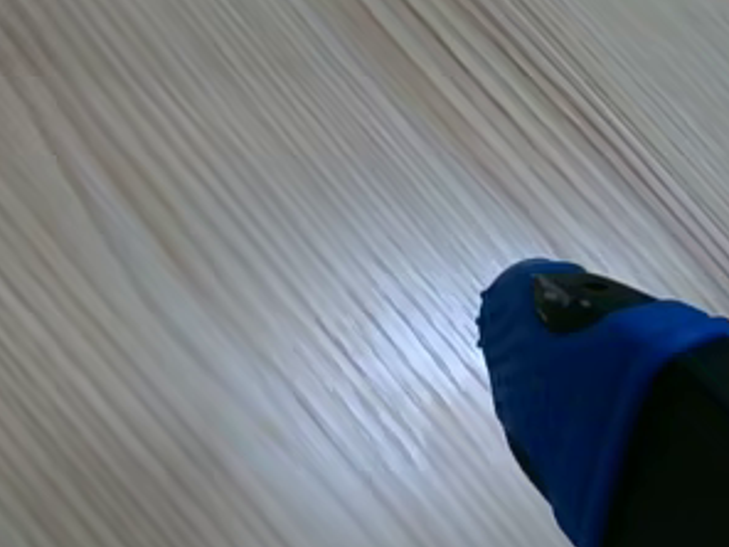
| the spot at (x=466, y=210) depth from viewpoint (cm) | 22.2 |
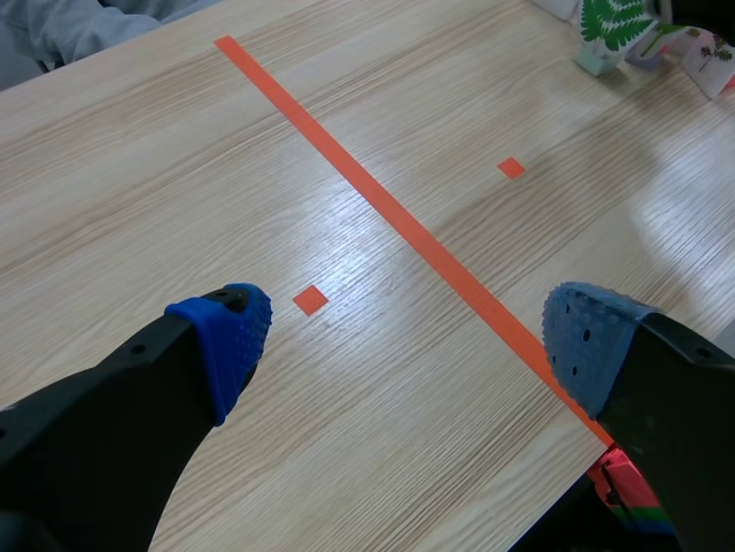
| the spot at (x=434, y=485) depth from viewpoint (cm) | 28.2 |
